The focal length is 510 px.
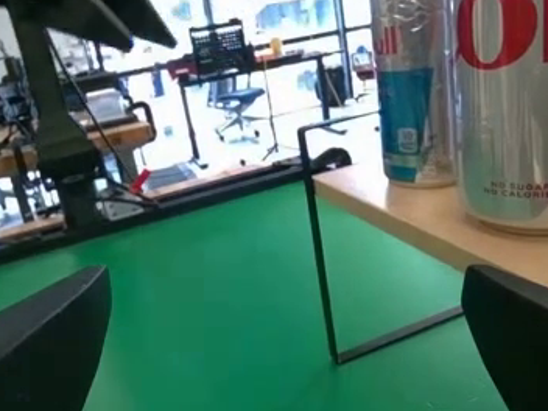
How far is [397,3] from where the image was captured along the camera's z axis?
0.249 m

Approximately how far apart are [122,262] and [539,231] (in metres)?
0.480

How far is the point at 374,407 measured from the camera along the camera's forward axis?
320 millimetres

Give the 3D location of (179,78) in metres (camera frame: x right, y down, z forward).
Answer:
(-0.570, -0.764, 3.041)

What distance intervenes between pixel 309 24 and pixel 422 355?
329.7 cm

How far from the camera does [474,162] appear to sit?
0.679 ft

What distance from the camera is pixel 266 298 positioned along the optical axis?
45.7cm

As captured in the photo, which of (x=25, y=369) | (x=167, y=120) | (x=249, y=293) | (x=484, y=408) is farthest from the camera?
(x=167, y=120)

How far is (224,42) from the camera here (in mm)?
3194

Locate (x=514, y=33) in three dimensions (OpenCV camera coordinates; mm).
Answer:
(83, -59, 178)

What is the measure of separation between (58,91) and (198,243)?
277 mm

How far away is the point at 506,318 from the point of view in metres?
0.094

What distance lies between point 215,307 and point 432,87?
0.281 metres

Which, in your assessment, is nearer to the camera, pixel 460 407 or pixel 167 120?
pixel 460 407

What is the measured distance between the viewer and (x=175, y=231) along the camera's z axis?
2.138 feet

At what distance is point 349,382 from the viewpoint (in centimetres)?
34.3

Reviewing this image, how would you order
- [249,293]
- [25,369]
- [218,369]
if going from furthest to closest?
[249,293] → [218,369] → [25,369]

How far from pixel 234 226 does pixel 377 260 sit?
204mm

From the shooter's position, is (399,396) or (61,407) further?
(399,396)

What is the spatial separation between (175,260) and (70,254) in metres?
0.197

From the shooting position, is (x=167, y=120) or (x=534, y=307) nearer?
(x=534, y=307)

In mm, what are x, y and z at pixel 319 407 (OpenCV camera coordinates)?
(29, 129, 326)

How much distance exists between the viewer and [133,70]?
3.033 meters
